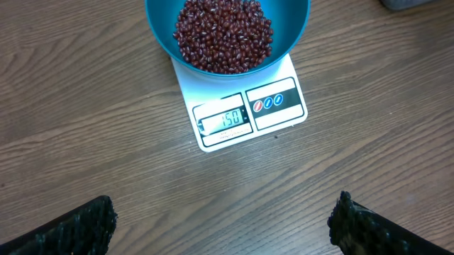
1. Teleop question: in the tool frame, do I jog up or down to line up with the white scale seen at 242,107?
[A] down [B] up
A
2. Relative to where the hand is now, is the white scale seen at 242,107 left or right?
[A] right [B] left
A
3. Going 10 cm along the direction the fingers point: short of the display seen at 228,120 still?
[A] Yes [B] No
A
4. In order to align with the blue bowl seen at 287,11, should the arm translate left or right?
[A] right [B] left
A
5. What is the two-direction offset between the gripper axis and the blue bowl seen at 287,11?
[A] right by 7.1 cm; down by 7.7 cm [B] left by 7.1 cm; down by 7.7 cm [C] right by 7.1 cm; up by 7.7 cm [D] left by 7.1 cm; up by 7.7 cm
C
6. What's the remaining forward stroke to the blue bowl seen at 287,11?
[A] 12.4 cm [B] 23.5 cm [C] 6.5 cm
B
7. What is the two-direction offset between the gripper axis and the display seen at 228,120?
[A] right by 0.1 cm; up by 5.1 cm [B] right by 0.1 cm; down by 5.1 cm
B
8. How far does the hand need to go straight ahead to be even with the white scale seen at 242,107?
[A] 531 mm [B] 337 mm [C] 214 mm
C
